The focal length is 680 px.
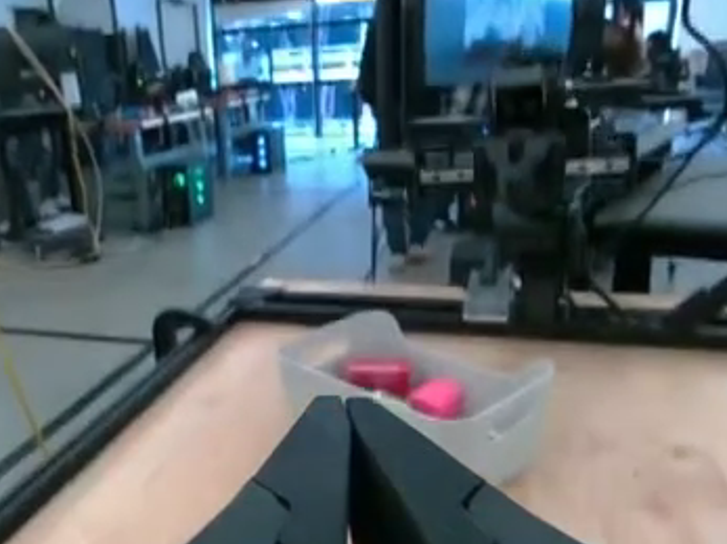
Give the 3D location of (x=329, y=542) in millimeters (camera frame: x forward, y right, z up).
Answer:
(62, -3, -25)

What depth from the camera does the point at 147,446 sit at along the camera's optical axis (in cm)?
57.2

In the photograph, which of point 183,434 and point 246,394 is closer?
point 183,434

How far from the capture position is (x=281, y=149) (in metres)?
5.67

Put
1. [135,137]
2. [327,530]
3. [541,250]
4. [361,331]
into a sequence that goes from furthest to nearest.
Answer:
[135,137] > [541,250] > [361,331] > [327,530]

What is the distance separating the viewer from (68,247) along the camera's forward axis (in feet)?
14.85

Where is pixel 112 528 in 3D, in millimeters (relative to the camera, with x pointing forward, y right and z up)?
(465, -183, -186)

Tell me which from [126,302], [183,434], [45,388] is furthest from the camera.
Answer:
[126,302]

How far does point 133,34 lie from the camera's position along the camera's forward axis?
208.33 inches

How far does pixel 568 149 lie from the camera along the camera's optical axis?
2.035 ft

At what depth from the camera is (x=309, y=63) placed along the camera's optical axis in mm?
5603

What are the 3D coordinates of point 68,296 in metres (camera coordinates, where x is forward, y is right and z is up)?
(3.663, -1.678, -0.135)

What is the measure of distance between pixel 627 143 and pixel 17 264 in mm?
4466

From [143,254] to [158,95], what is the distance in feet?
4.90

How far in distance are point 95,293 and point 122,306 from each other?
1.029 ft

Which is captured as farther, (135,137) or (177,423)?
(135,137)

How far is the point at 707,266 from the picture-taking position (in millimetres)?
1045

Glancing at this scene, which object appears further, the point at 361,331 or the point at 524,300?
the point at 524,300

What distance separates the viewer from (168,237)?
15.988 ft

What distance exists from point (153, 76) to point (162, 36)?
1.542 feet

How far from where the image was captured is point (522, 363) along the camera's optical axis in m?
0.74

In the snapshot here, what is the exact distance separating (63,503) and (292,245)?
4.03 meters

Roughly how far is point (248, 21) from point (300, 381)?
552.4 centimetres
